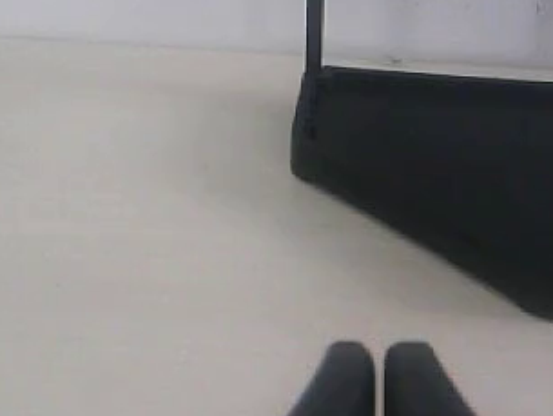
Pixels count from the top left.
depth check: the surface at [356, 99] beyond the surface at [120, 277]? Return JSON. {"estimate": true}
What distance is the surface at [140, 326] from the camera at, in millimetres? Return JSON. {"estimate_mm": 425}
Of the surface at [2, 55] and the surface at [238, 227], which sits deeper in the scene? Return JSON. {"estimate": "surface at [2, 55]"}
From this vantage point, how far off is the surface at [423, 209], in millimetres? Return JSON. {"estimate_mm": 473}
What is the distance between the camera and the surface at [136, 320], in millimetres? Return JSON. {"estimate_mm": 428}
The surface at [136, 320] is how far from the surface at [423, 209], in millimetres? Return JSON. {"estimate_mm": 158}
For the log: distance between the surface at [2, 55] and the surface at [120, 277], in millimetres? Return JSON. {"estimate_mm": 286}
What is the true 3D distance from the surface at [238, 227] to the surface at [356, 99], in millimetres? Return JSON. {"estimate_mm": 152}
